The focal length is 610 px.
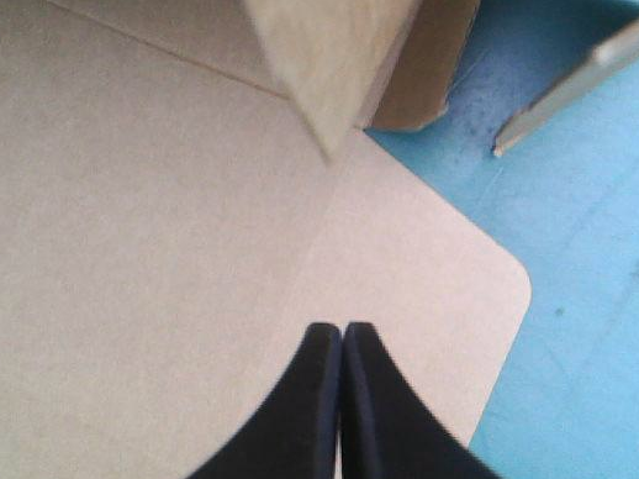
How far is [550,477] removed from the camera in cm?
27.5

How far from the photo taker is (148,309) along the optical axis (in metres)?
0.30

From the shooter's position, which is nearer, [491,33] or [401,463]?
[401,463]

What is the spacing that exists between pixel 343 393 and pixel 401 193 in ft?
0.62

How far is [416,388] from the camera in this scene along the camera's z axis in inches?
11.14

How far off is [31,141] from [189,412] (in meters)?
0.16

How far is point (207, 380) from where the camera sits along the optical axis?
11.77 inches

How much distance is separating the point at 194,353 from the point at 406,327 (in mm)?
103

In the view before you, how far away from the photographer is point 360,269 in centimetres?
28.6

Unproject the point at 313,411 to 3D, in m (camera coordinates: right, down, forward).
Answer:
(-0.001, 0.024, 0.087)

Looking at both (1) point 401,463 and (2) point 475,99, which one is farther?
(2) point 475,99

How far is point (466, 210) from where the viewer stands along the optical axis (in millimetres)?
278

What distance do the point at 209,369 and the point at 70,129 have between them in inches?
5.44

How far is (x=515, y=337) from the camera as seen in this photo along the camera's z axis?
0.28 m

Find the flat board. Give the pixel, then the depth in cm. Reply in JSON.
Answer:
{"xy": [127, 248], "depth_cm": 30.4}

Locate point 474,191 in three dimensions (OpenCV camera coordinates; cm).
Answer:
(7.1, -2.2, 27.7)

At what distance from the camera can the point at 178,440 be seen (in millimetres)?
302
